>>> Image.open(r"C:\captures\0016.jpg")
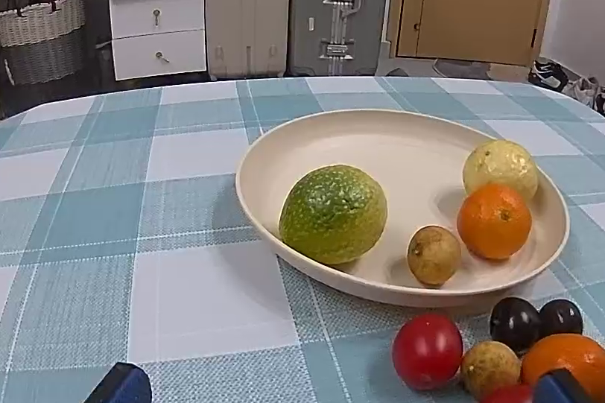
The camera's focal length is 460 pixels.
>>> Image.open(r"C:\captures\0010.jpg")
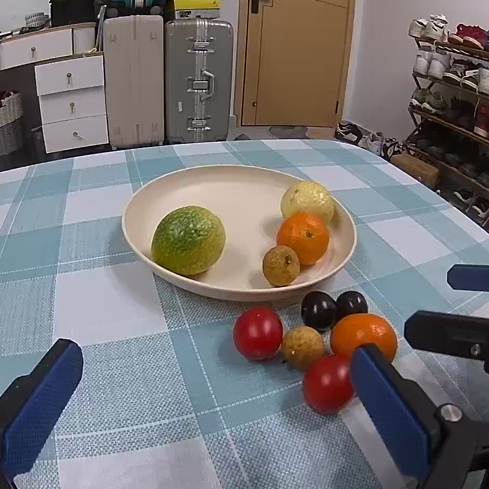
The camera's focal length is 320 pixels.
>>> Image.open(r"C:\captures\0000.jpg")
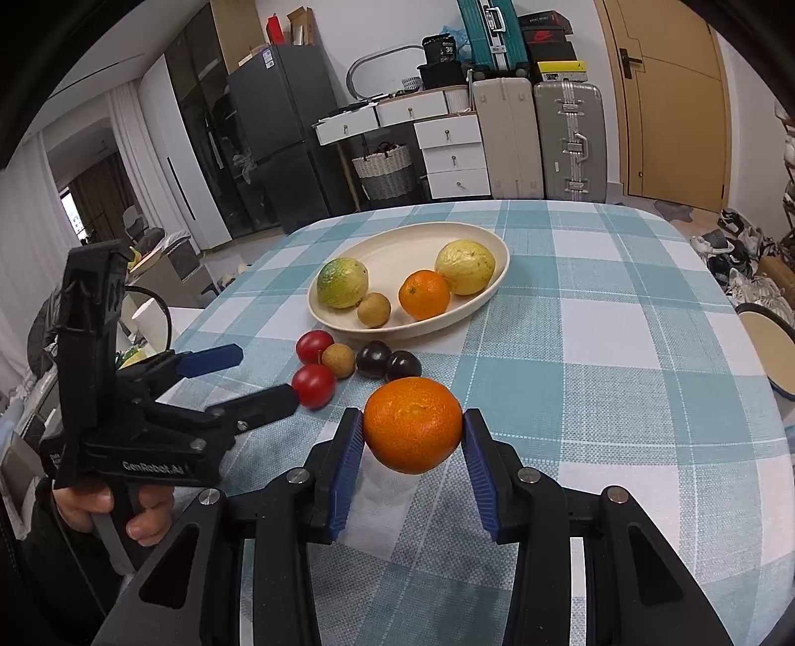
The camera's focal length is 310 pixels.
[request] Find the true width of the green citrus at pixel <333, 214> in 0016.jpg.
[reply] Looks like 2.0 in.
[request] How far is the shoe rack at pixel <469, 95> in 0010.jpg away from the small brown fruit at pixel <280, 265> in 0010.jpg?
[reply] Close to 73.5 in.
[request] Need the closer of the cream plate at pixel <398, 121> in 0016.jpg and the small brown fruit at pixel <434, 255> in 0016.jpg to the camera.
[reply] The small brown fruit, it seems.
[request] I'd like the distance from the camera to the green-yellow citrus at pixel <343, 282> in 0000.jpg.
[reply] Approximately 10.3 in.
